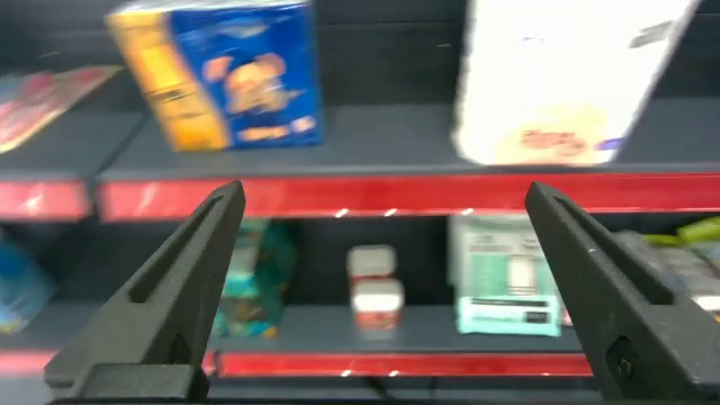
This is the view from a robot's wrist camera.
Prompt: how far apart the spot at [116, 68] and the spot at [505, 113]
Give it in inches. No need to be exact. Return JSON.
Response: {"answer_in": 22}

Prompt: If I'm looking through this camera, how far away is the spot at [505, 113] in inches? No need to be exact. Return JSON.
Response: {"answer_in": 13}

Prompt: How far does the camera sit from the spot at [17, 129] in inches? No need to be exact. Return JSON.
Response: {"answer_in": 17}

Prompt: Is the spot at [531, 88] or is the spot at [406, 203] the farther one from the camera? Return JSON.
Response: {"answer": "spot at [406, 203]"}

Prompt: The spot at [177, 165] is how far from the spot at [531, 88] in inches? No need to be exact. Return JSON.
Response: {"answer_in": 14}

